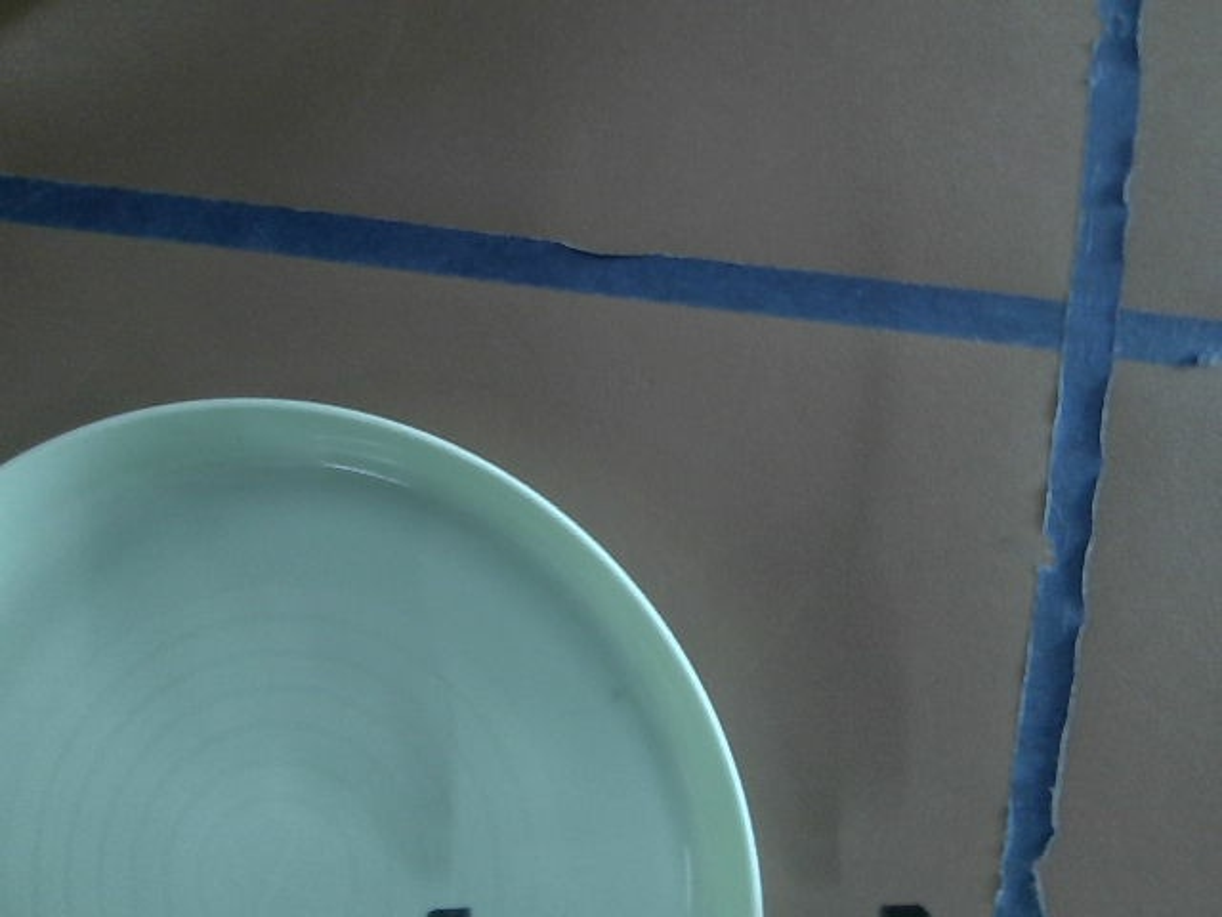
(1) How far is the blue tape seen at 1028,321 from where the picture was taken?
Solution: 6.8 inches.
